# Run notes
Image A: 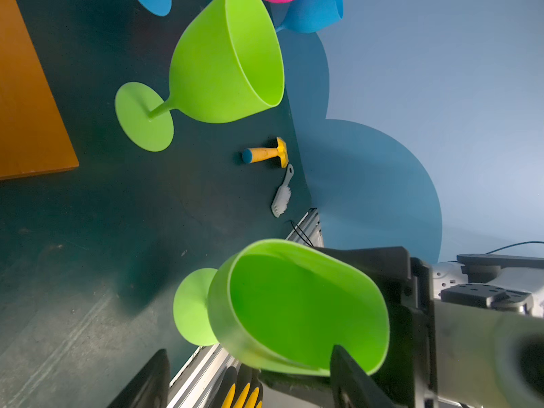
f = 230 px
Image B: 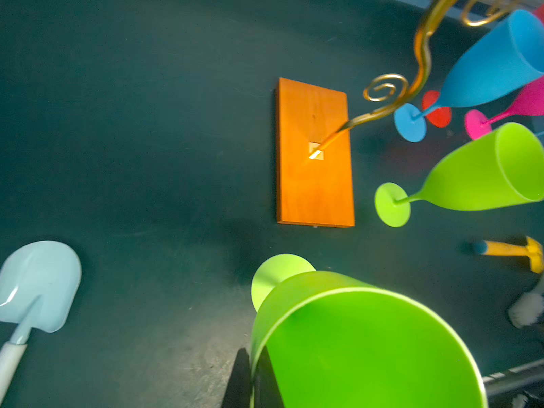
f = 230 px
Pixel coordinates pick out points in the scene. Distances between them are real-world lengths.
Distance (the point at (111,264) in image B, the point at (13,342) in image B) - 11 cm
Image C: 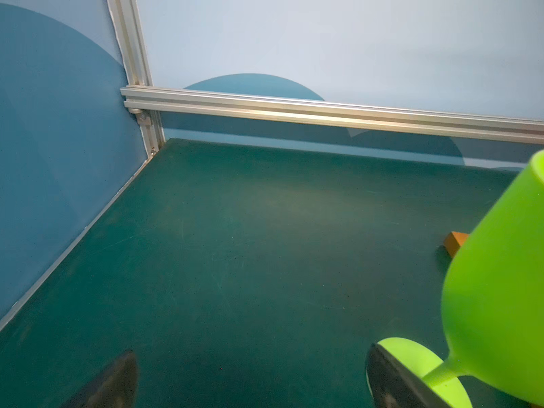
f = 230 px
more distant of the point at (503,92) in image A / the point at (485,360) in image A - The point at (503,92) in image A
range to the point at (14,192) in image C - 22 cm
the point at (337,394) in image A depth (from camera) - 8 cm
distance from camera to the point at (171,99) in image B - 32 cm
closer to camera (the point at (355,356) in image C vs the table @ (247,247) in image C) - The point at (355,356) in image C
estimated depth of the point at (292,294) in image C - 23 cm
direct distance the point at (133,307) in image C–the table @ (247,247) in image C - 13 cm
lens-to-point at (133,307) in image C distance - 20 cm
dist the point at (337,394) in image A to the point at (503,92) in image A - 69 cm
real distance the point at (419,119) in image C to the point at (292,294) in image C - 36 cm
